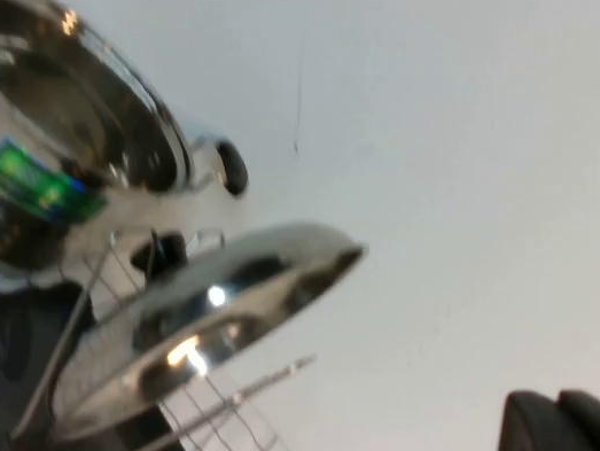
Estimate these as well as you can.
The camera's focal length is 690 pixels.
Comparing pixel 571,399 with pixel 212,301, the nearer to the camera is pixel 571,399.
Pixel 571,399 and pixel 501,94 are 47.9 cm apart.
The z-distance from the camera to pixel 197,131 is 64.3 cm.
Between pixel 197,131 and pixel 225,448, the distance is 28.4 cm.
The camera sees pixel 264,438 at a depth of 63.4 cm.
